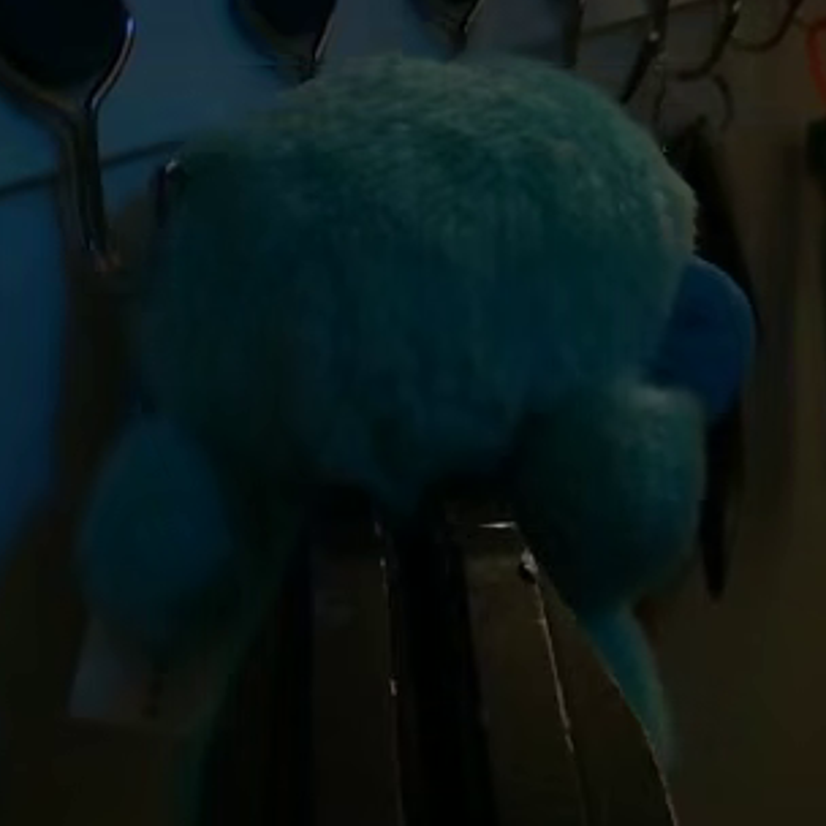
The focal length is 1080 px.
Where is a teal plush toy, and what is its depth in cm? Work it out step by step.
Pixel: (419, 275)
Endpoints: (135, 317), (702, 434)
Apparent size = sqrt((702 - 135)**2 + (434 - 317)**2) = 579 px
Real size ~ 6.2 cm
Distance = focal length * real size / apparent size = 1080 * 6.2 / 579 = 11.6 cm
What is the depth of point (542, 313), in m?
0.108
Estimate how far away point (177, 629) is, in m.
0.120
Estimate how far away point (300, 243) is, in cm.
10.9
